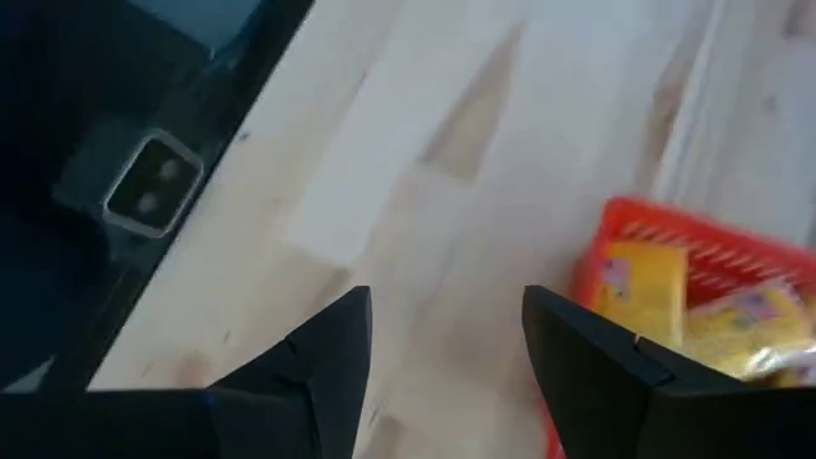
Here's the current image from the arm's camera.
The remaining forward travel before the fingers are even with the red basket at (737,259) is 6.3 cm.
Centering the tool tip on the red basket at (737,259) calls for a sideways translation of 12.6 cm to the right.
